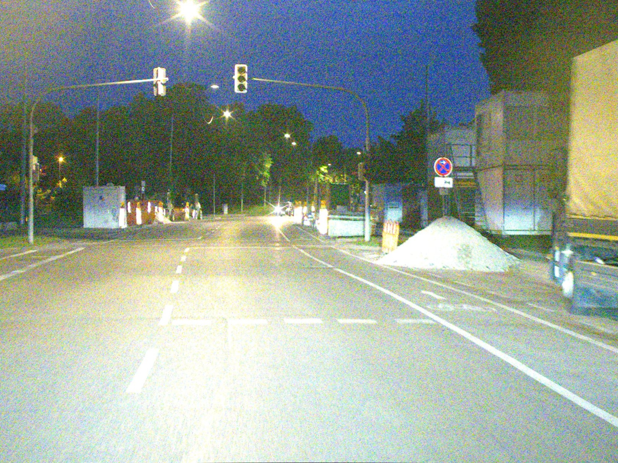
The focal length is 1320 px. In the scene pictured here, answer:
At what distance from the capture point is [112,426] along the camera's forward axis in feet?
29.9

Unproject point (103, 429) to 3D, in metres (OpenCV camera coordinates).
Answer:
(-1.41, 1.36, 9.11)

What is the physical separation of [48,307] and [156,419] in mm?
10392

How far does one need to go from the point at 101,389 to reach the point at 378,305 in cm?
901

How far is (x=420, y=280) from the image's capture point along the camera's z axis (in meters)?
26.3

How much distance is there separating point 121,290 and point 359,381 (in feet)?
39.3

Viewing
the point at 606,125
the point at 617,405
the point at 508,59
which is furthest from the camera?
the point at 508,59

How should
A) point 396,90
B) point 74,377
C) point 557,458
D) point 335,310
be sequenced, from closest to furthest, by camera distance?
point 557,458 < point 74,377 < point 335,310 < point 396,90

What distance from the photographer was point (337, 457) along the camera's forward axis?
8.02 meters

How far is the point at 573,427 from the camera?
9.26 m

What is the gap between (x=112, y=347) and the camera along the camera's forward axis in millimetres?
14015

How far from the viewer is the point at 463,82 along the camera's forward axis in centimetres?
4208

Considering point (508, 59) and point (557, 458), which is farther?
point (508, 59)

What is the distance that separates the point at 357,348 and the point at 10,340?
13.0 ft

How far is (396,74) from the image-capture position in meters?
42.3

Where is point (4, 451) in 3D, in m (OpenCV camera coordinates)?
(-1.92, 1.38, 8.34)

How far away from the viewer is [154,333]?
50.8 ft

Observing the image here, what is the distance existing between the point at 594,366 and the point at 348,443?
16.4 feet

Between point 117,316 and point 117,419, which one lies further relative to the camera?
point 117,316

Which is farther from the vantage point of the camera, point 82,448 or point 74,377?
point 74,377

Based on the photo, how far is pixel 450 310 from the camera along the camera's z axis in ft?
62.7

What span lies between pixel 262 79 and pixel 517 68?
14865 millimetres

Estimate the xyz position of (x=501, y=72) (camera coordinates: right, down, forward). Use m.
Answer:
(8.97, -7.35, 61.64)
